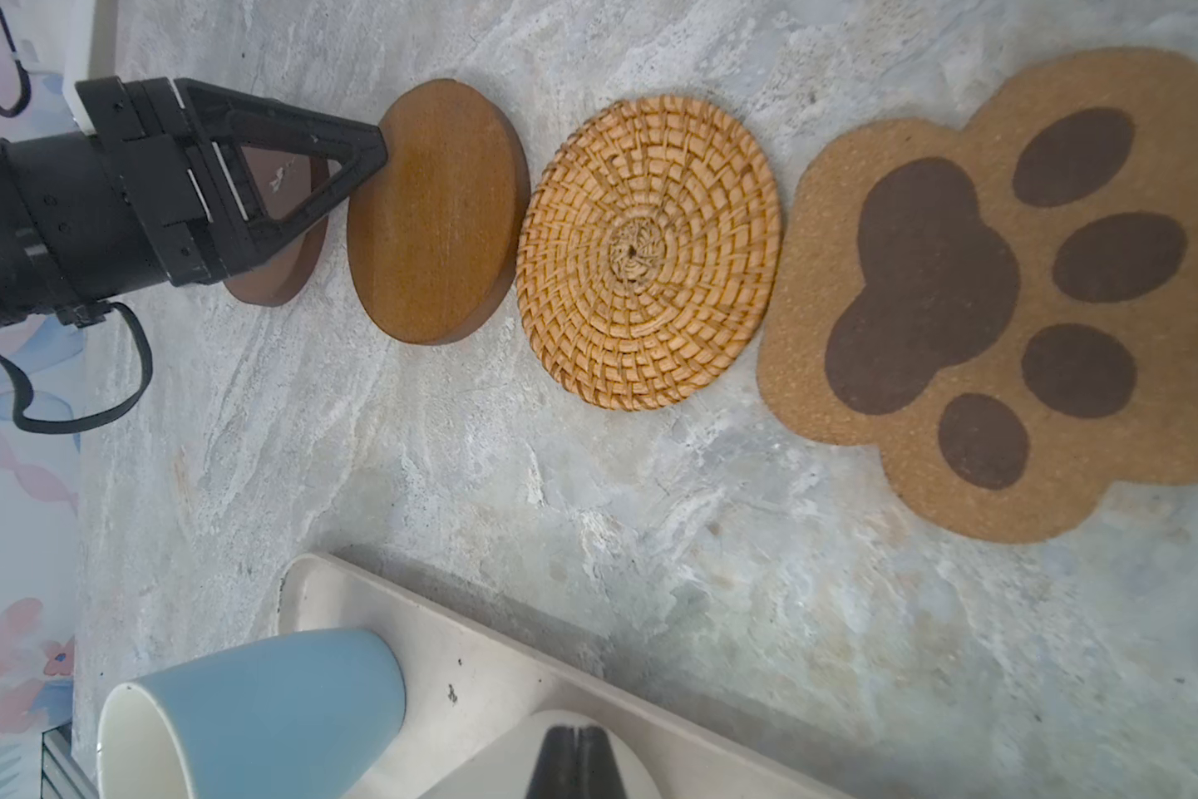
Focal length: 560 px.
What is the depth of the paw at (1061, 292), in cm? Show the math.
Real size ≈ 9.9 cm
Edge pixels: (996, 94), (1123, 478)
Size in the image = √((1123 − 996)² + (478 − 94)²) = 404 px
Distance = focal length × real size ÷ size in the image = 560 × 9.9 ÷ 404 = 13.7 cm
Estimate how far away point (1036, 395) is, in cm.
14.6
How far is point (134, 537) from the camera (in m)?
0.459
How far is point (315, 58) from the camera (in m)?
0.313
